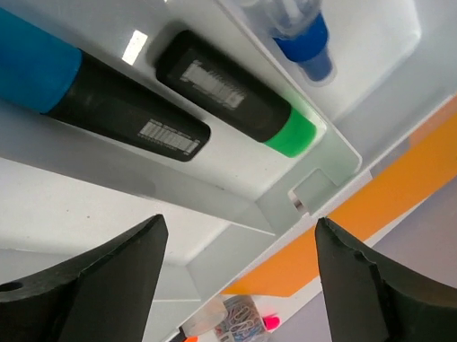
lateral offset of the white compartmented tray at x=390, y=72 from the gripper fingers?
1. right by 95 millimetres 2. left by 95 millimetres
1
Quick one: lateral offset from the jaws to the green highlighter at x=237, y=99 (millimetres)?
Left by 2 millimetres
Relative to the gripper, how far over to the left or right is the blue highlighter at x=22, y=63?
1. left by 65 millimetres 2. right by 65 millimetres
1
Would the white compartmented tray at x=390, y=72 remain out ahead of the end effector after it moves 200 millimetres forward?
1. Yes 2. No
2
